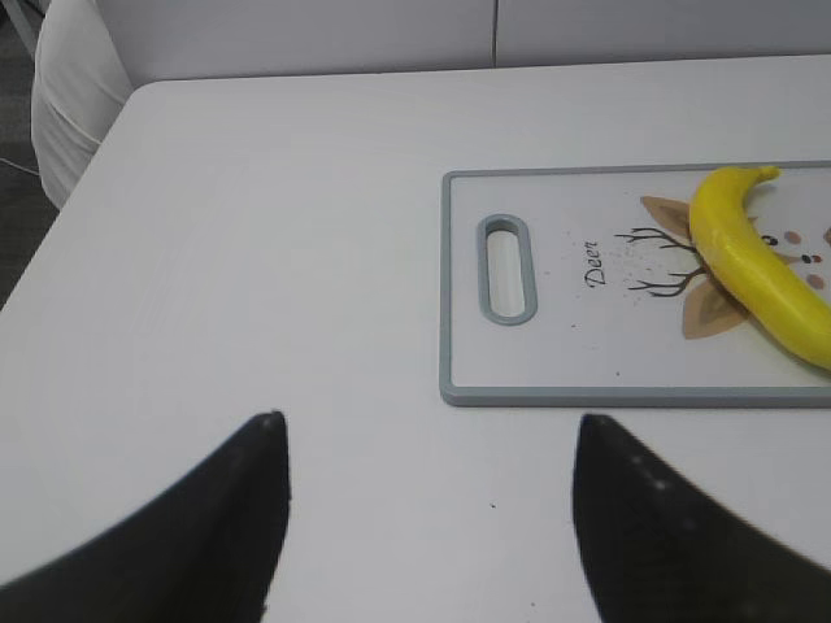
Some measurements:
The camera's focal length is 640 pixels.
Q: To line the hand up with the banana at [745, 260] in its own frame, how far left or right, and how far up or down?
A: Aligning the claw with the banana at [745, 260] in the end effector's frame takes 20.8 cm to the right and 5.4 cm down.
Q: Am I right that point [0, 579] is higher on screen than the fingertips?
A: No.
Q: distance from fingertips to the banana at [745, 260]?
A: Distance is 36.8 cm.
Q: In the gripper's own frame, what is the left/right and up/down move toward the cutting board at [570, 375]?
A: It's 9.1 cm to the right and 11.7 cm down in the gripper's frame.
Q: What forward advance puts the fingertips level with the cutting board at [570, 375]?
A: I'd say 25.6 cm.
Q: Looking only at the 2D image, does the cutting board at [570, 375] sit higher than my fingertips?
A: Yes.
